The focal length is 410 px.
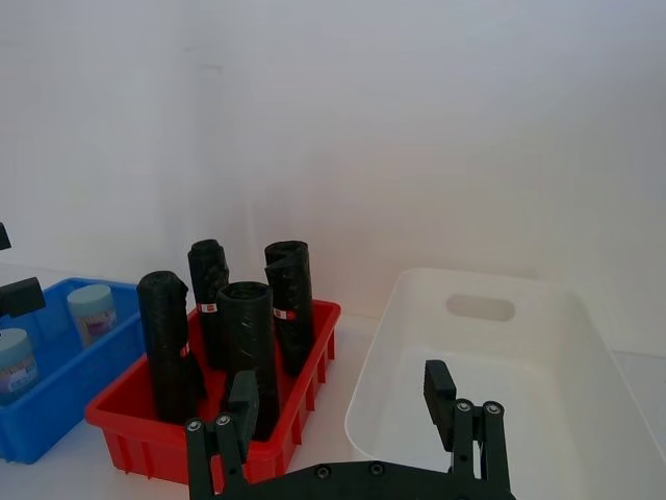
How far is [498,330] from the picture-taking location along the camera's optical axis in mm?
494

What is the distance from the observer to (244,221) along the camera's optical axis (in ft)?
2.032

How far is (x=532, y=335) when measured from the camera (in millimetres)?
479

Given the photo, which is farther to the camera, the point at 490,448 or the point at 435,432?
the point at 435,432

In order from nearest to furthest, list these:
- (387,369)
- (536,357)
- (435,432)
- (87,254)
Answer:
(435,432) < (387,369) < (536,357) < (87,254)

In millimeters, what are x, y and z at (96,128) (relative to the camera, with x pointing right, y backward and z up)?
(-365, -631, 189)

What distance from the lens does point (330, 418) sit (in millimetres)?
435

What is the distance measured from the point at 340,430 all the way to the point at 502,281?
25.0 centimetres

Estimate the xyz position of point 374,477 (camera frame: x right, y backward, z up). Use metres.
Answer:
(0.011, -0.110, -0.061)

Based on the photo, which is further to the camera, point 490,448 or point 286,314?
point 286,314

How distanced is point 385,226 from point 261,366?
27.6cm

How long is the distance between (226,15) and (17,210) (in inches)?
21.54

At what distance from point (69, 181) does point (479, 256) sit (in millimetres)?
664

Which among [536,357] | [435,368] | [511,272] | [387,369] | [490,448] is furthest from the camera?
[511,272]

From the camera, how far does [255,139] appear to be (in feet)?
1.859

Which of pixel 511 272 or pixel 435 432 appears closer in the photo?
pixel 435 432

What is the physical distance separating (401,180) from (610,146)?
0.235 metres

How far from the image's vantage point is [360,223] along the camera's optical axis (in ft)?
1.867

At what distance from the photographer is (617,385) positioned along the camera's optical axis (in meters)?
0.314

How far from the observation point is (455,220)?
52.9 cm

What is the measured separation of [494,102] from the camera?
1.530ft

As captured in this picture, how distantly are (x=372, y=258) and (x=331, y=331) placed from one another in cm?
15.6

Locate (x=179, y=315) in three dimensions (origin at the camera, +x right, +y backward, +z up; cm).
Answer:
(-14.0, -37.5, -5.9)
